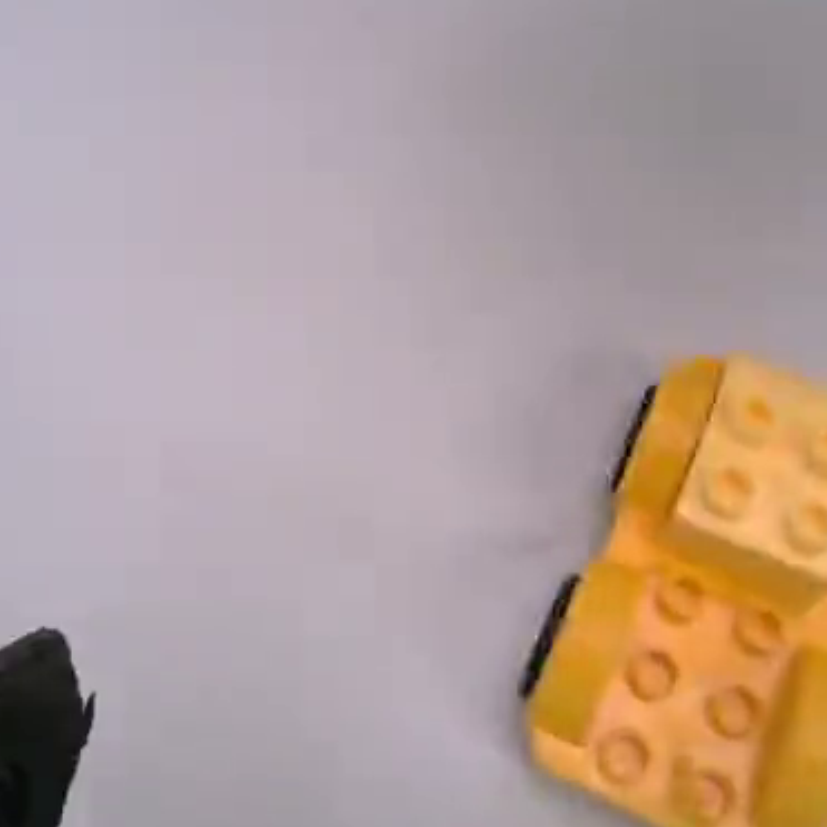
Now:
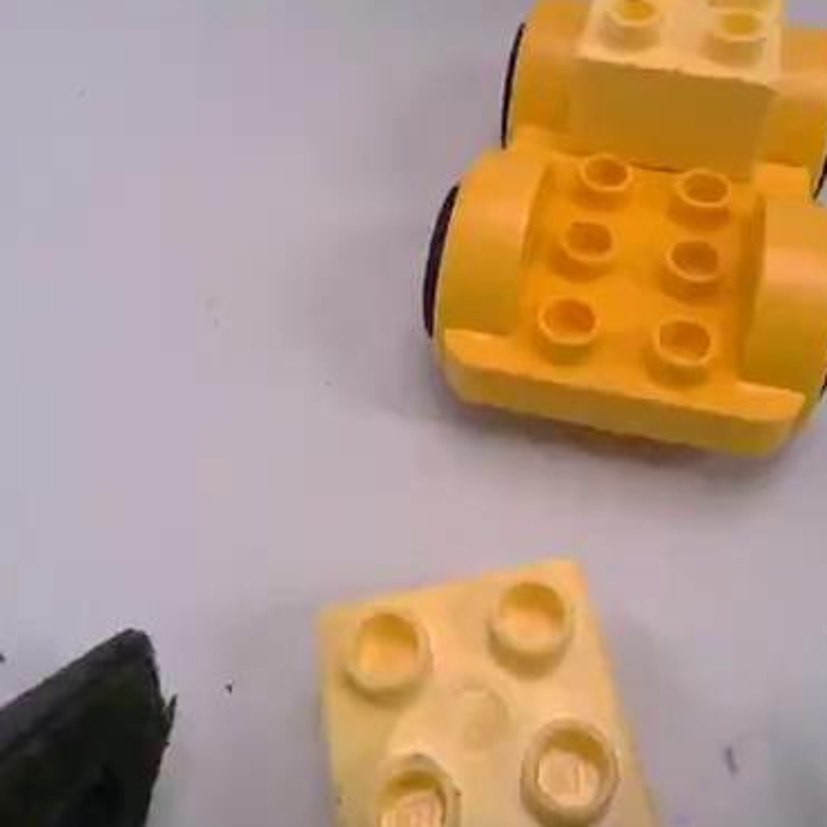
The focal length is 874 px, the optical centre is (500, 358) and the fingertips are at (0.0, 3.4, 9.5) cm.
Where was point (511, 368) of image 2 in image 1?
[576, 778]
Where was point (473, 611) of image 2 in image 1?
out of view
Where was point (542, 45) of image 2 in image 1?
[664, 436]
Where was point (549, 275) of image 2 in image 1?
[621, 692]
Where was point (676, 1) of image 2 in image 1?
[773, 464]
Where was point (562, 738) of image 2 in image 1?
out of view
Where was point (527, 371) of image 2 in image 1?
[587, 783]
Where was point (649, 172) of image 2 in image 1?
[722, 600]
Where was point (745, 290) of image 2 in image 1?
[773, 743]
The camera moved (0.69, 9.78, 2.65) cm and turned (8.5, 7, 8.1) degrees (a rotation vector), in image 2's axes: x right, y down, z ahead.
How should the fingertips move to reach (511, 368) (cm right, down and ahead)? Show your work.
Match in image 1: (576, 778)
Lens distortion: small
Corrected for the turn = (576, 778) rotated by (-8.5, -7, -8.1) degrees = (544, 938)
Shift in y = 938 - 368 = 570 px
Pixels from centre = 938 - 358 = 580 px
Depth = (focal length * move down - pixels from centre * move ahead) / shift = (874 * 9.78 - 580 * 2.65) / 570 = (8547.72 - 1537) / 570 = 7010.72 / 570 = 12.3 cm
Right of the camera = (x - centre x) * depth / focal length = (511 - 500) * 12.3 / 874 = 0.2 cm
Down from the camera = (y - centre y) * depth / focal length = (368 - 358) * 12.3 / 874 = 0.1 cm
Offset = (right, down, depth) - fingertips = (0.2, 0.1, 12.3) - (0.0, 3.4, 9.5) = (0.2, -3.3, 2.8) cm
If I closed now, would that point be between the fingertips? no
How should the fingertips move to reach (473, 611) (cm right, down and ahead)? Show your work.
Match in image 1: out of view, so can't triangulate
Estimated depth: about 10.1 cm
Right of the camera = (x - centre x) * depth / focal length = (473 - 500) * 10.1 / 874 = -0.3 cm
Down from the camera = (y - centre y) * depth / focal length = (611 - 358) * 10.1 / 874 = 2.9 cm
Offset = (right, down, depth) - fingertips = (-0.3, 2.9, 10.1) - (0.0, 3.4, 9.5) = (-0.3, -0.5, 0.6) cm
If I closed now, would that point be between the fingertips? maybe
